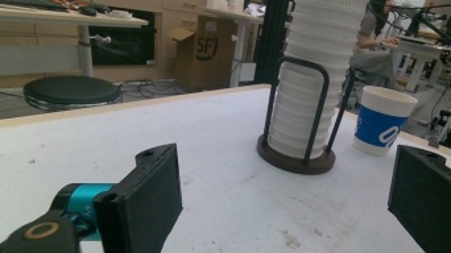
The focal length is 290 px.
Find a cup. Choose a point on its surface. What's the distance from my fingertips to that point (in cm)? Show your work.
Where the fingertips would meet: at (284, 176), depth ≈ 11.4 cm
Cup: at (387, 104), depth ≈ 40.6 cm
Ahead = object depth - fingertip depth = 40.6 - 11.4 = 29.2 cm
Right of the fingertips ≈ 17.1 cm
Down from the fingertips ≈ -8.3 cm
Distance = sqrt(ahead^2 + right^2 + down^2) = sqrt(29.2^2 + 17.1^2 + (-8.3)^2) = 34.8 cm
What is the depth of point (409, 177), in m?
0.10
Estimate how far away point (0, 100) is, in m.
1.82
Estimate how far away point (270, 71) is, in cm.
153.4
